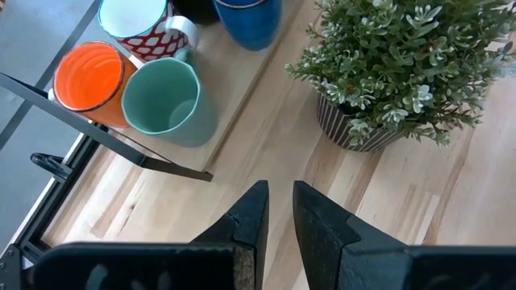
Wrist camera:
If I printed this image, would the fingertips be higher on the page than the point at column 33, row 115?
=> No
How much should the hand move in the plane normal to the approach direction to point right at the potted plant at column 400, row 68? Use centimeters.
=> 9.6 centimeters to the right, 4.5 centimeters up
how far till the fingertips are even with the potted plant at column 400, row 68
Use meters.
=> 0.108 meters
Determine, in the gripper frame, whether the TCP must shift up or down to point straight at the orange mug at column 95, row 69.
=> Up
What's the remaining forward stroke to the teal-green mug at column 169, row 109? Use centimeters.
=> 25.5 centimeters
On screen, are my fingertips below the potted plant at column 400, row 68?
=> Yes
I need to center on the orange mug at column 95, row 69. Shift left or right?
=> Left
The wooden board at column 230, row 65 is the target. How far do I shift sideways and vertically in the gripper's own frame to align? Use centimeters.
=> 5.5 centimeters to the left, 3.7 centimeters up
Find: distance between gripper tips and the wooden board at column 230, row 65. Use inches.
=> 12.4 inches
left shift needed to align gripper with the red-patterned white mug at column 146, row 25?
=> Yes
